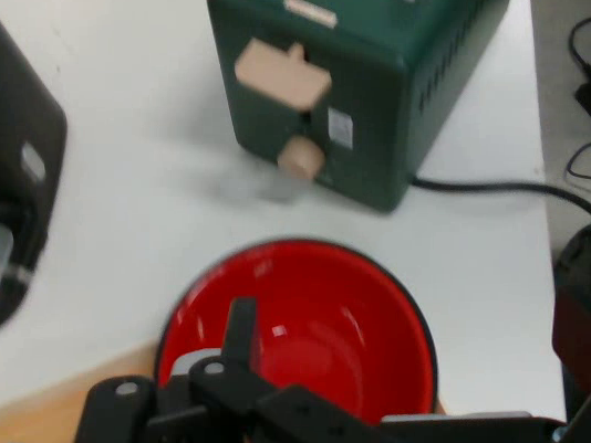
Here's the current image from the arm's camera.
What is the depth value of pixel [466, 90]? Give it in meters. Number only.
0.534

What's the 3D distance pixel [320, 262] to pixel [466, 90]? Give it in meters. Number only.
0.215

What's the 3D distance pixel [343, 418] to pixel [530, 333]? Give it in meters. Number only.
0.364

Estimate depth: pixel [415, 198]. Give it in meters. Number only.
0.494

How far does the camera sit from pixel [145, 426]? Give it in meters. Number only.
0.120

Which is closer to the camera if you compare pixel [449, 149] and pixel [343, 418]?
pixel [343, 418]

distance pixel [145, 426] and pixel [415, 198]
Give it in meters. Number only.
0.395

